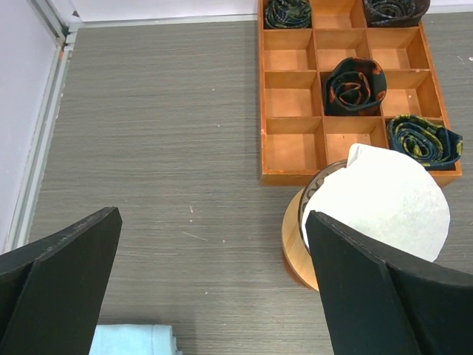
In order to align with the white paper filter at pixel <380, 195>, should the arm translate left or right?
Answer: Right
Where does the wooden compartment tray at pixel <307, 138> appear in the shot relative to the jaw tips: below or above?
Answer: Above
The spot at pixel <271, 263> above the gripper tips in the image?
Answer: No
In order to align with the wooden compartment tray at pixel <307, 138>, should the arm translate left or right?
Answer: Right
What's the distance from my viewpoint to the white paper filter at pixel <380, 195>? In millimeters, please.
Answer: 239 mm
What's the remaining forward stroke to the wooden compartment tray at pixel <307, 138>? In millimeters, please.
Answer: 284 mm
